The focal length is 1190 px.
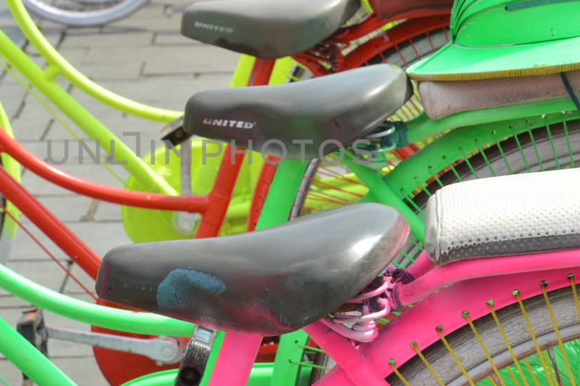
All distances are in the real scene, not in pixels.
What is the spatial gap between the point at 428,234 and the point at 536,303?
174 millimetres

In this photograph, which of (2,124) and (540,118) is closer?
(540,118)

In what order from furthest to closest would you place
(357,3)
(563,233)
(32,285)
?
(357,3)
(32,285)
(563,233)

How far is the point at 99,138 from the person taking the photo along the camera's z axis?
3.01 m

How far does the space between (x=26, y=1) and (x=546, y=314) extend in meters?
4.93

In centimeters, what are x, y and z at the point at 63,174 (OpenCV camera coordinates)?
(-52, -4, 272)

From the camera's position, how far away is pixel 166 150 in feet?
10.0

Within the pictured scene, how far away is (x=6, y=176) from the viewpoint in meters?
2.48

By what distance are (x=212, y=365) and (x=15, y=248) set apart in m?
2.14

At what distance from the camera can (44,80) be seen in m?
3.04

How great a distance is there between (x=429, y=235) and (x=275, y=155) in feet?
1.76

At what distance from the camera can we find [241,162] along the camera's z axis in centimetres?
251

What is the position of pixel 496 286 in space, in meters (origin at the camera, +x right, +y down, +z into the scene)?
(0.25, 0.11, 1.47)

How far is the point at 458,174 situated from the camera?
214 centimetres

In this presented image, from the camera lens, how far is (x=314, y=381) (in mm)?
2031

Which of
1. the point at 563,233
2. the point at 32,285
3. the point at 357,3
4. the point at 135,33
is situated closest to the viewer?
the point at 563,233

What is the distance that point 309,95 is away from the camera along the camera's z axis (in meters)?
1.90

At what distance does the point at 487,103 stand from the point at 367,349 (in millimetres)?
664

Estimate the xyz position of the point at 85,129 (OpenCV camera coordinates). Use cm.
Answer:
(-53, -16, 304)

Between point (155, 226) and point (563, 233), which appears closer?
point (563, 233)

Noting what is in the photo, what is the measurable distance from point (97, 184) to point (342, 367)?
143cm

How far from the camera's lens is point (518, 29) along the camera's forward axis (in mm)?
2035

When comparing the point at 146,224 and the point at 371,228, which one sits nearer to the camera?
the point at 371,228
